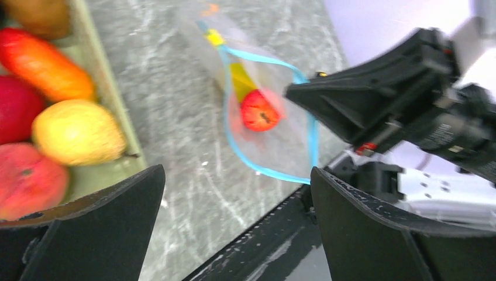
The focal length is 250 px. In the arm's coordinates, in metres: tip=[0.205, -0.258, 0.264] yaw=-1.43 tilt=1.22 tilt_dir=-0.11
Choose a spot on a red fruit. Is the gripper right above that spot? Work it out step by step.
Red fruit: at (21, 100)
Spot straight below the gripper: (140, 191)
Gap right in the image: about -0.135 m
Gap up in the image: about 0.079 m
Image right, in the arm's axes = (cos(yaw), sin(yaw)) = (cos(-1.43), sin(-1.43)) = (0.140, -0.990)
Image up, in the arm's axes = (-sin(yaw), cos(yaw)) = (0.990, 0.140)
Move = gap right * image right + gap up * image up = -0.135 * (0.140, -0.990) + 0.079 * (0.990, 0.140) = (0.059, 0.145) m
Goal = tip + move = (0.205, -0.258) + (0.059, 0.145) = (0.264, -0.113) m
Distance to move = sqrt(0.059^2 + 0.145^2) = 0.157 m
Lined up (within 0.02 m)? 0.157 >= 0.02, so no
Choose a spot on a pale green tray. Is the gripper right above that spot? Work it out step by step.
Pale green tray: at (92, 178)
Spot straight below the gripper: (140, 191)
Gap right in the image: about -0.061 m
Gap up in the image: about 0.014 m
Image right, in the arm's axes = (cos(yaw), sin(yaw)) = (cos(-1.43), sin(-1.43)) = (0.140, -0.990)
Image up, in the arm's axes = (-sin(yaw), cos(yaw)) = (0.990, 0.140)
Move = gap right * image right + gap up * image up = -0.061 * (0.140, -0.990) + 0.014 * (0.990, 0.140) = (0.005, 0.062) m
Goal = tip + move = (0.205, -0.258) + (0.005, 0.062) = (0.210, -0.196) m
Distance to move = sqrt(0.005^2 + 0.062^2) = 0.062 m
Lined up (within 0.02 m)? 0.062 >= 0.02, so no
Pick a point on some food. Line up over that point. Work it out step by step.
Food: at (31, 58)
Spot straight below the gripper: (140, 191)
Gap right in the image: about -0.137 m
Gap up in the image: about 0.131 m
Image right, in the arm's axes = (cos(yaw), sin(yaw)) = (cos(-1.43), sin(-1.43)) = (0.140, -0.990)
Image up, in the arm's axes = (-sin(yaw), cos(yaw)) = (0.990, 0.140)
Move = gap right * image right + gap up * image up = -0.137 * (0.140, -0.990) + 0.131 * (0.990, 0.140) = (0.111, 0.154) m
Goal = tip + move = (0.205, -0.258) + (0.111, 0.154) = (0.316, -0.104) m
Distance to move = sqrt(0.111^2 + 0.154^2) = 0.190 m
Lined up to begin with (within 0.02 m)? 0.190 >= 0.02, so no
